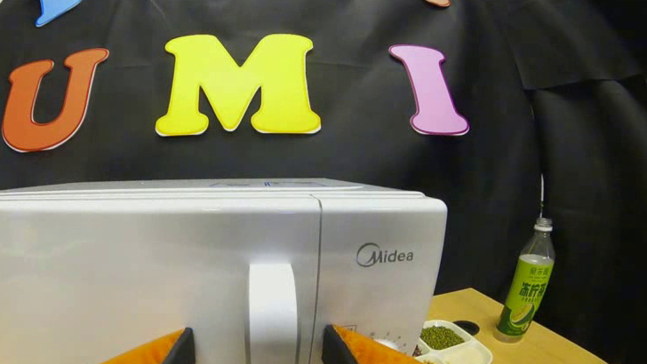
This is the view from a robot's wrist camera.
Between the spot at pixel 109,265 and the spot at pixel 112,112, the lens is nearest to the spot at pixel 109,265.
The camera is separated from the spot at pixel 115,132 by 44.0cm.
Of the spot at pixel 53,255 and the spot at pixel 110,118, the more distant from the viewpoint is the spot at pixel 110,118.
The camera depth at the spot at pixel 403,57 is 60.7cm.
The spot at pixel 301,34 sits 57.1cm from the camera.
Measured point to point, the spot at pixel 112,112 and the spot at pixel 301,34 are 45.2cm apart.
